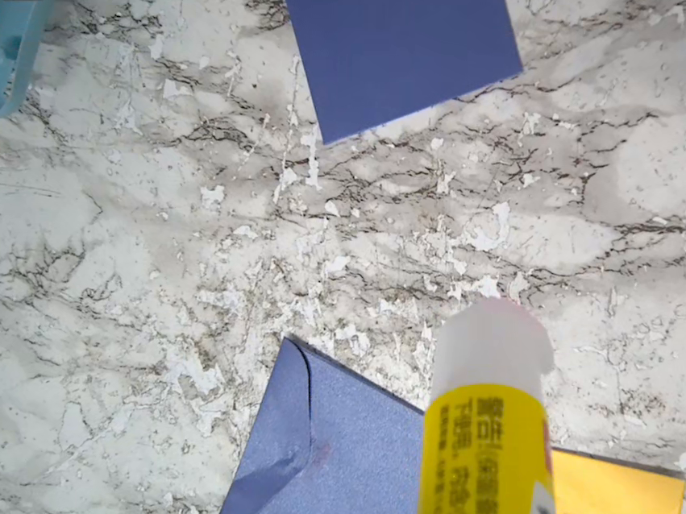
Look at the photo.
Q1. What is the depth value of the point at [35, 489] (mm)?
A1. approximately 402 millimeters

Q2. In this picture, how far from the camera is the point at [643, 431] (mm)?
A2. approximately 235 millimeters

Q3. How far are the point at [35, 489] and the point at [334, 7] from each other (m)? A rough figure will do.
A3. approximately 0.34 meters

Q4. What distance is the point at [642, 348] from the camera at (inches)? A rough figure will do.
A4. approximately 9 inches

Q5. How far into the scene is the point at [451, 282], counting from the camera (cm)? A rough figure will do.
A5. approximately 27 centimeters

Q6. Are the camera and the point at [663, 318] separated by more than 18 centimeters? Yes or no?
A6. yes

